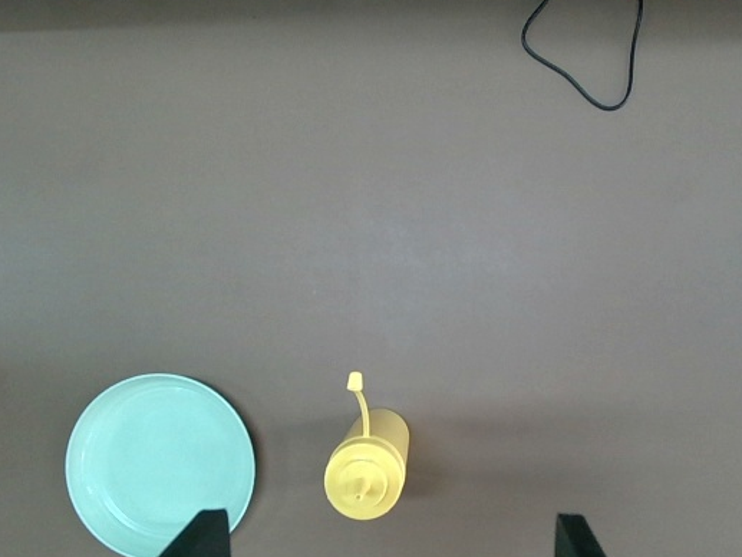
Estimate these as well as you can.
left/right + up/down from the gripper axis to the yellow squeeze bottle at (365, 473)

39 mm left and 83 mm down

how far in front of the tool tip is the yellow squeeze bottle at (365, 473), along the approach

254 mm

